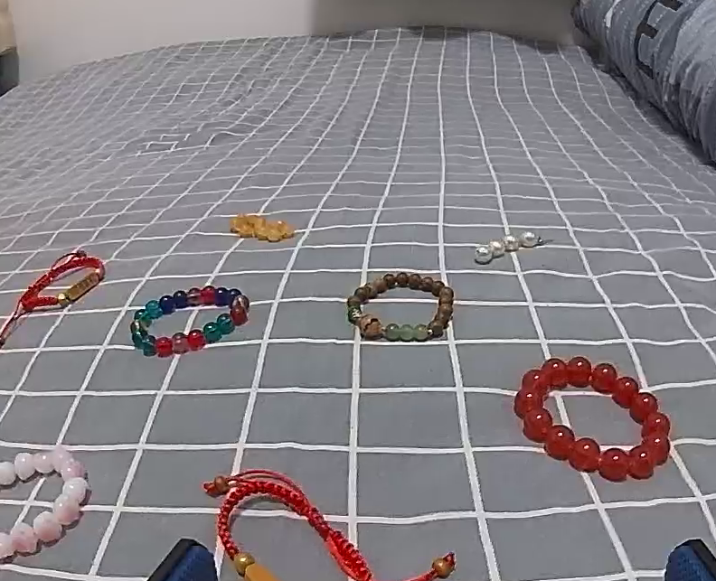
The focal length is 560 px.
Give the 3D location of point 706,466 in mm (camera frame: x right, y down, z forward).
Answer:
(156, 75, 205)

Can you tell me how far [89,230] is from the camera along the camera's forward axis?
46.9 cm

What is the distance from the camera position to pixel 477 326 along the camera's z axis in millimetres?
301

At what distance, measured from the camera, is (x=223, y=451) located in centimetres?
23.1

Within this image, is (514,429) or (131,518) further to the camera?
(514,429)

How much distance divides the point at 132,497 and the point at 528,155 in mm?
551

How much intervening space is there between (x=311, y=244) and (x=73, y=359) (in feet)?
0.595

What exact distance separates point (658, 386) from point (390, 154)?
1.432 ft

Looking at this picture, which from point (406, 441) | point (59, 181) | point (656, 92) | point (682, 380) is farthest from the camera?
point (656, 92)

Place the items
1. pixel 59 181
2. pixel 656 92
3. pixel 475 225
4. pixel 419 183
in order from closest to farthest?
pixel 475 225 → pixel 419 183 → pixel 59 181 → pixel 656 92

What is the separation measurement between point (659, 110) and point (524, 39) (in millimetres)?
412

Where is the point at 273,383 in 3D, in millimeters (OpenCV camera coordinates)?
(-42, 44, 268)

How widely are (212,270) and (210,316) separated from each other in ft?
0.180

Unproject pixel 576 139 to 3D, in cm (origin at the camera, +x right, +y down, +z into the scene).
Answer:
(27.9, -21.0, 68.2)

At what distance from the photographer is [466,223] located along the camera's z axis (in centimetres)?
42.0

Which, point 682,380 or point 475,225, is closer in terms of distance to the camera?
point 682,380

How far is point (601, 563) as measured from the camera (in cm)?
16.7

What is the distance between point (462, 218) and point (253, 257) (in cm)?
16.4

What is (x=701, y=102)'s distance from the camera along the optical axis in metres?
0.617

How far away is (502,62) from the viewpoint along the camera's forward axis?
994 millimetres

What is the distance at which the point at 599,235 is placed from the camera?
15.59 inches

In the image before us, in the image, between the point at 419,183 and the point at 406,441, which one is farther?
the point at 419,183

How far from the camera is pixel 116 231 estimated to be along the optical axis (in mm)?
457
